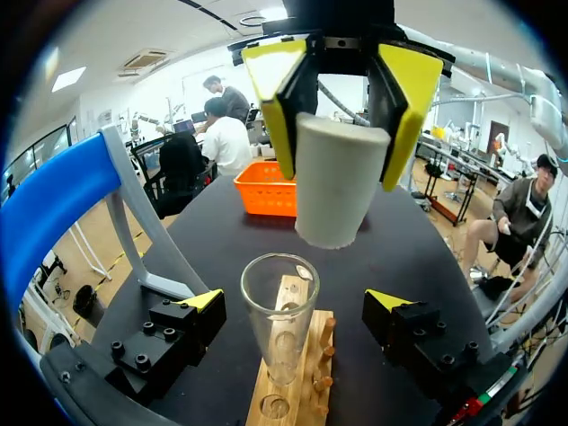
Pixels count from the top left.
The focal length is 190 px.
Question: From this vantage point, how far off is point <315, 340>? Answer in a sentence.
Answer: From where the picture was taken, point <315, 340> is about 192 millimetres away.

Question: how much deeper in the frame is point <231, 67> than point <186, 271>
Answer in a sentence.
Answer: Measured from the camera, point <231, 67> sits behind point <186, 271> by 3813 millimetres.

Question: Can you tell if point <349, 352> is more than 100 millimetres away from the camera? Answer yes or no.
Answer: yes

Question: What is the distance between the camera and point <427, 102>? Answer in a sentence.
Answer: Along the camera's viewing axis, point <427, 102> is 63 millimetres out.

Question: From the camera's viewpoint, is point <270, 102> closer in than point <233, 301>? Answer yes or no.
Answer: yes

